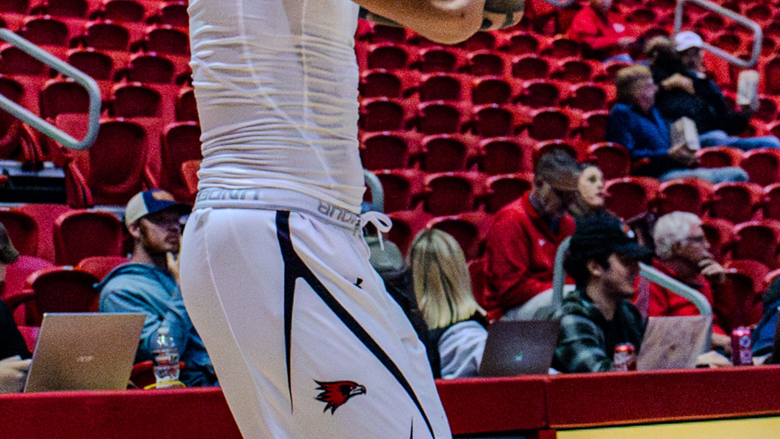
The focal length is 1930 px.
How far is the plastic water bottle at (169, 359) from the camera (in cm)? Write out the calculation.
Edge pixels: (162, 321), (169, 389)
Physical size ≈ 17.7 cm
Apparent size = sqrt((169 - 162)^2 + (389 - 321)^2) = 68 px
Depth = focal length * physical size / apparent size = 1930 * 17.7 / 68 = 502.4 cm
